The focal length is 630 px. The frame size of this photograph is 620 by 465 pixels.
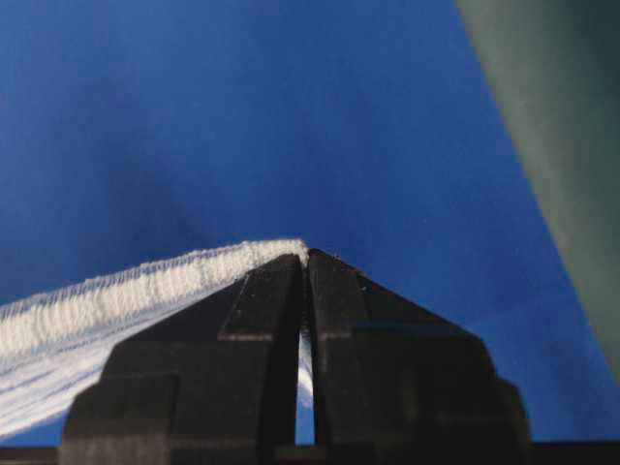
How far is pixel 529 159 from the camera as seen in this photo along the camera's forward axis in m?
0.354

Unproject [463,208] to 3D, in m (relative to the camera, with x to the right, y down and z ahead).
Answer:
(0.086, -0.018, 0.344)

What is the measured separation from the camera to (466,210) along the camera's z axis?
34.4 centimetres

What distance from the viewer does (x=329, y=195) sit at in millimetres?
335

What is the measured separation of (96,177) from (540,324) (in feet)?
0.793

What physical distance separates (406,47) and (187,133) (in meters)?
0.138

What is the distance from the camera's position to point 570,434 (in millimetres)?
317

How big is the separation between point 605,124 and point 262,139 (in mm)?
189

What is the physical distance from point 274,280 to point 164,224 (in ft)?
0.678

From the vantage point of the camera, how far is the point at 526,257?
34.1cm

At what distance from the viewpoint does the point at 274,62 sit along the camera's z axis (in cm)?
35.3

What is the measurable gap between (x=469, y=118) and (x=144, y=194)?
0.186 meters

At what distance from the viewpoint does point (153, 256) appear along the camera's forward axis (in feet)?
1.021

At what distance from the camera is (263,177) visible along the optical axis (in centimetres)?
33.1

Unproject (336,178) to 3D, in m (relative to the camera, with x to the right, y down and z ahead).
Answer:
(0.016, -0.034, 0.338)

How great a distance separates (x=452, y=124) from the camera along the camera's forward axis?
1.174 feet

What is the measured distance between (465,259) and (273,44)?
0.160 meters

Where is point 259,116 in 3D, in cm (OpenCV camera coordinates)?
(-2.5, -6.8, 34.2)
